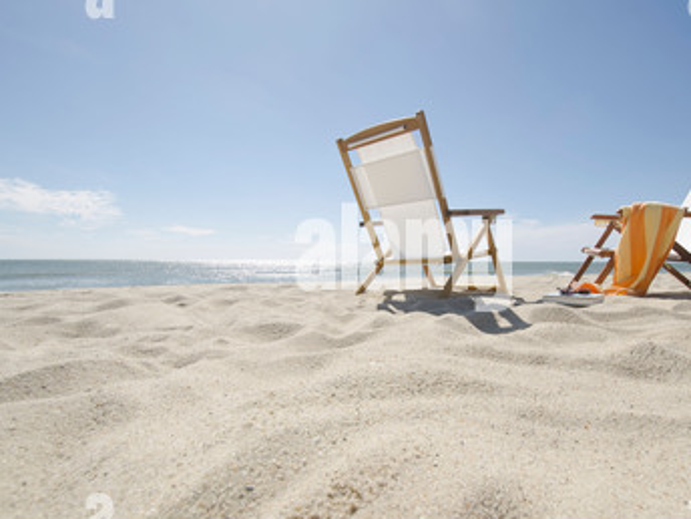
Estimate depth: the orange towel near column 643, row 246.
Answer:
2.13 metres
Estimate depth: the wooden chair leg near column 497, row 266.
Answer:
2.23 metres
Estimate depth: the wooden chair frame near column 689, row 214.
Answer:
2.08 metres
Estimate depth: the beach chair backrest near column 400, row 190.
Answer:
2.22 metres
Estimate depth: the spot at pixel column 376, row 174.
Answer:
2.23 metres
